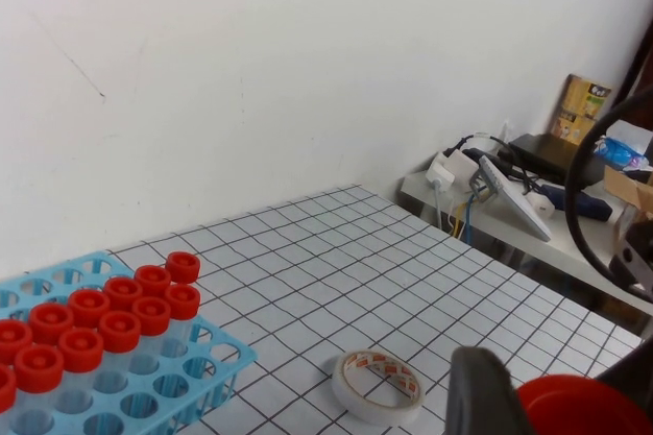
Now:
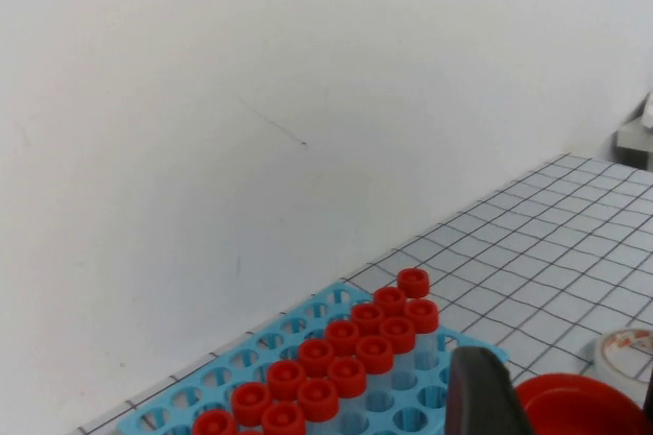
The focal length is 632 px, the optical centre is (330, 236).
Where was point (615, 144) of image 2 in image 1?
[400, 188]
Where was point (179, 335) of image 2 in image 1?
out of view
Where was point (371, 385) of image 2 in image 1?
[106, 363]
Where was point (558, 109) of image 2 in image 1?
[359, 141]
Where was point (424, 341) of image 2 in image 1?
[177, 328]
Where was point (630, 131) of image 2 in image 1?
[414, 181]
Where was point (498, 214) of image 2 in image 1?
[283, 223]
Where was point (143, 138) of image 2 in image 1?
out of view
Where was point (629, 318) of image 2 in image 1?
[372, 342]
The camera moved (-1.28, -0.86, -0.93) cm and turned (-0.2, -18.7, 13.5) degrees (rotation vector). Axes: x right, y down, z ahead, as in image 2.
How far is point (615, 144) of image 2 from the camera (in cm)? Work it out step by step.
In image 1: (400, 188)
Lens distortion: small
With the camera's turn undone = (400, 188) rotated by (0.2, 18.7, -13.5) degrees = (607, 139)
Disparity in x = 607 - 615 = -8 px, too small to triangulate
Estimated depth ≈ 112.0 cm
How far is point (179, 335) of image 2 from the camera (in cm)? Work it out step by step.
In image 1: out of view, so can't triangulate
Estimated depth ≈ 61.5 cm
